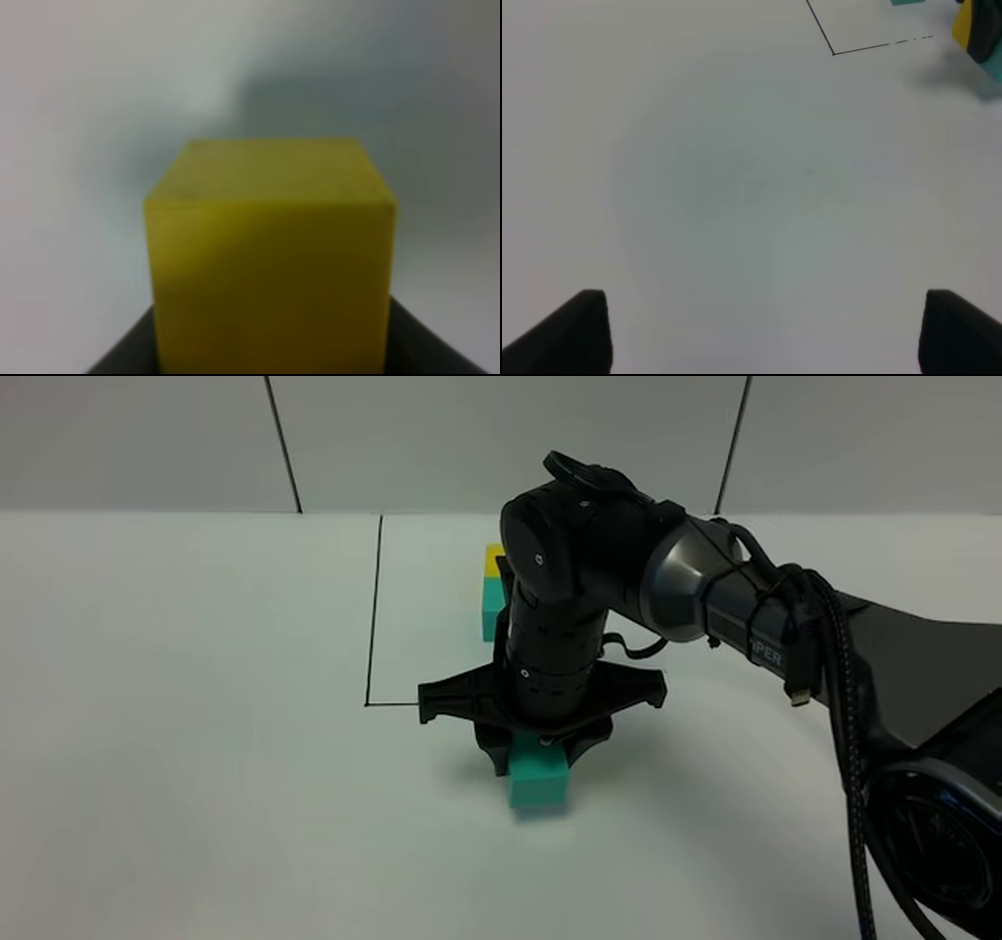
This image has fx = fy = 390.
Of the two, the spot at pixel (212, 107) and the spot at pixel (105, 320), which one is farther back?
spot at pixel (105, 320)
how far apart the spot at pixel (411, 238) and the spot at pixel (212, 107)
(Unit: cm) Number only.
10.0
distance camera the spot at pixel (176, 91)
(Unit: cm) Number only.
15.6
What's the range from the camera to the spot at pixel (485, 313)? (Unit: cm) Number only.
17.4
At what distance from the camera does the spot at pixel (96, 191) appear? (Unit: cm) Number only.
17.1
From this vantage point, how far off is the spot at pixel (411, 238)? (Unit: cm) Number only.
16.6
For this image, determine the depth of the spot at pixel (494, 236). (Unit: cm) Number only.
16.3
